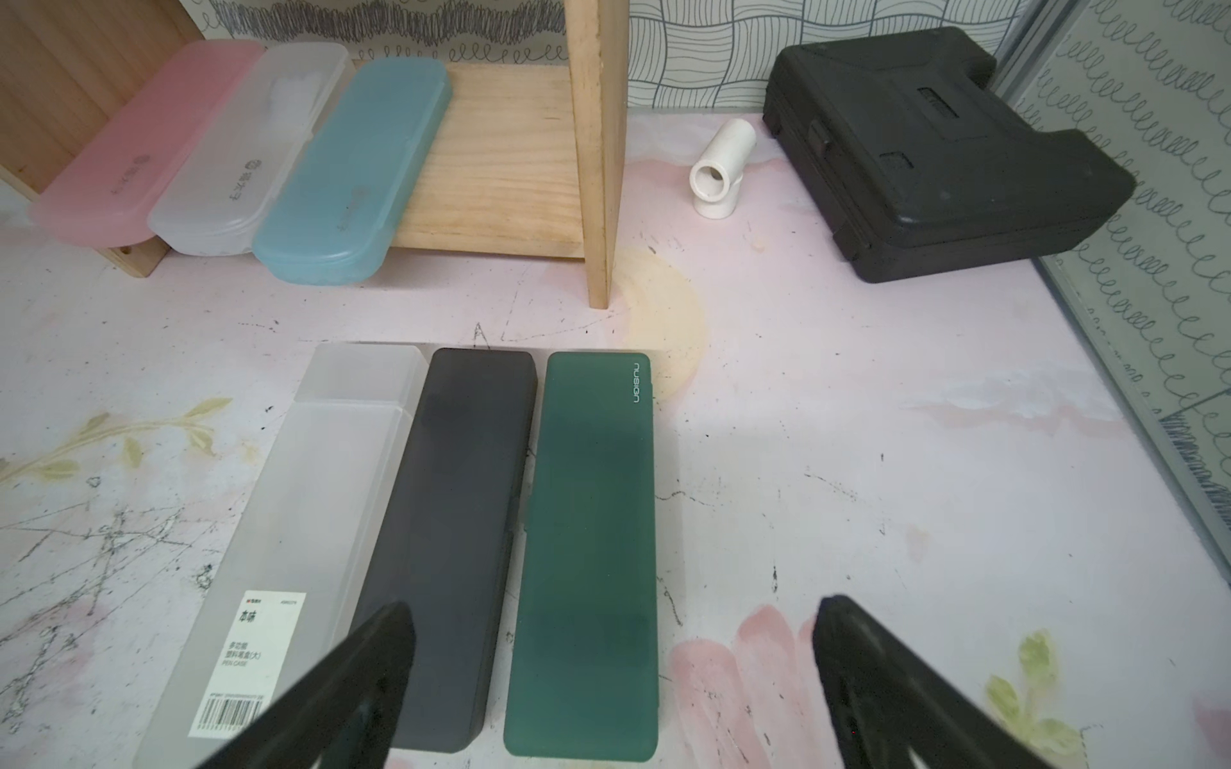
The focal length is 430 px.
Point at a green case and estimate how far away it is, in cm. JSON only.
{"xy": [583, 679], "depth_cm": 19.8}
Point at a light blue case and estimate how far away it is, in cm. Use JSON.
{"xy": [322, 238], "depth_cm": 25.9}
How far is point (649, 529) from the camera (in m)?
0.230
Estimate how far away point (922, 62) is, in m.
0.384
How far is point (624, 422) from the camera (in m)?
0.260
